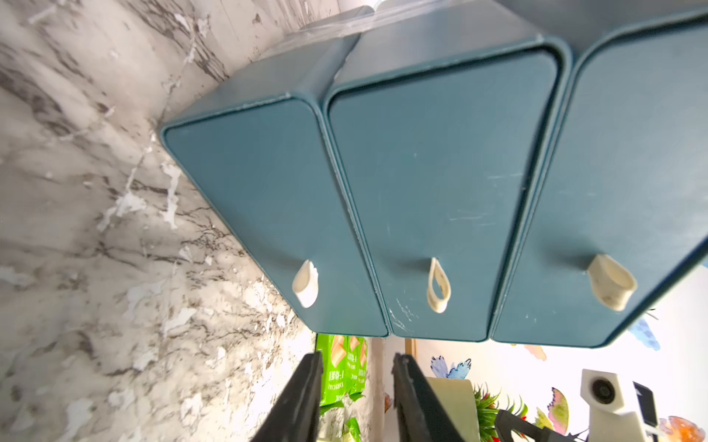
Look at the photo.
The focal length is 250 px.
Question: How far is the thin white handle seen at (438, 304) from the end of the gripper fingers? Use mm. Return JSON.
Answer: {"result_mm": 51}

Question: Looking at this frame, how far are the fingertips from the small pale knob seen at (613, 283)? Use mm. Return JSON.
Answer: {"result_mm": 111}

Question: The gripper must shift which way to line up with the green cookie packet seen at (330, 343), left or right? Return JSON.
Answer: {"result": "left"}

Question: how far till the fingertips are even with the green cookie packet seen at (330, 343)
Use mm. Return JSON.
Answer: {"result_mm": 103}

